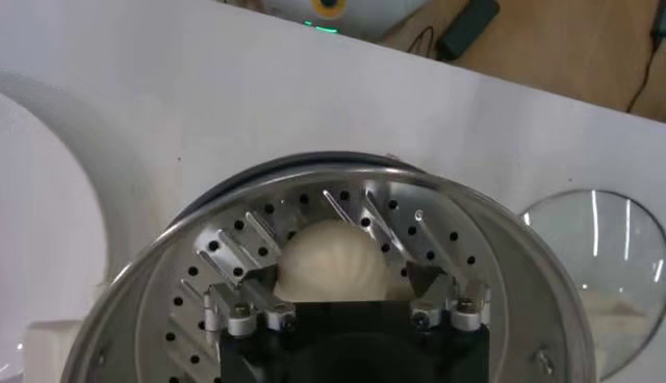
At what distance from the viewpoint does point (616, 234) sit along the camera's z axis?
0.442 meters

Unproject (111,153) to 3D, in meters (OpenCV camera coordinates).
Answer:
(-0.230, -0.046, 0.350)

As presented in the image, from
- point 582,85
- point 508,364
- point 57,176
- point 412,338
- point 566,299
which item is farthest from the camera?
point 582,85

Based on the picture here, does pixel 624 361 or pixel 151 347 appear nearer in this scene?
pixel 151 347

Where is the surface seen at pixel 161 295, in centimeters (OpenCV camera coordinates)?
(-12.0, 6.7, 23.5)

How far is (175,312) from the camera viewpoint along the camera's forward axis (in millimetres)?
241

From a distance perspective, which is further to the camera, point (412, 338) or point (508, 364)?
point (508, 364)

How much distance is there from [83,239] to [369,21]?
0.728m

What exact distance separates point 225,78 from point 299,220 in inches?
7.74

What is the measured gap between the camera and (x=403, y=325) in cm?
14.9

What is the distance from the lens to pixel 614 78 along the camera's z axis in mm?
1272

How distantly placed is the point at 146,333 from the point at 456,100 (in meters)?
0.363

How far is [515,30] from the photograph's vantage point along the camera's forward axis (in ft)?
3.922

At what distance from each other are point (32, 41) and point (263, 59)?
0.214 metres

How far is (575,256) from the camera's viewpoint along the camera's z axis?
44.4cm

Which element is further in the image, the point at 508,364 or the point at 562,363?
the point at 508,364

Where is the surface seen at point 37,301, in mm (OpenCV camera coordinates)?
(-316, 110, 360)

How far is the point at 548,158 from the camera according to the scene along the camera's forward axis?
1.344ft

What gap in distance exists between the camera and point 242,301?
16.4 centimetres

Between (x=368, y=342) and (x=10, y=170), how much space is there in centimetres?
39.5

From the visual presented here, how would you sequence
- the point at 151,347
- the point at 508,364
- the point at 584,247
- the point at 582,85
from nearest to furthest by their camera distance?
1. the point at 151,347
2. the point at 508,364
3. the point at 584,247
4. the point at 582,85

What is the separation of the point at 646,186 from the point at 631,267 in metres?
0.111

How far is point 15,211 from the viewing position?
343 mm
